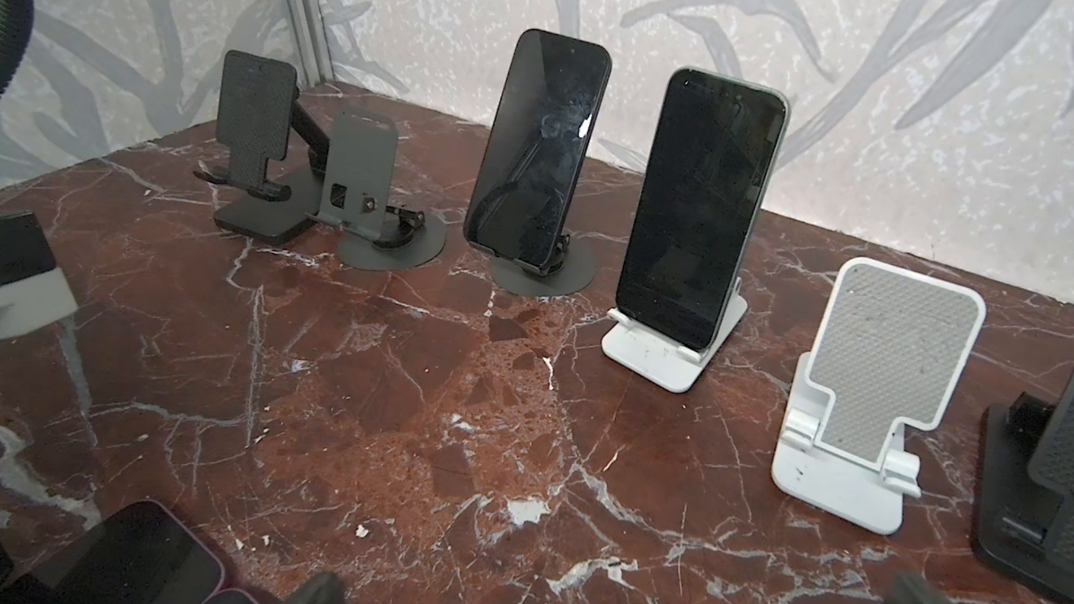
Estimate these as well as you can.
Taking depth into account, the phone near column 720, row 130 and the grey stand near column 572, row 278 are 0.172 metres apart.
To fit around the phone near column 720, row 130, the fingers should spread 0.069 metres.
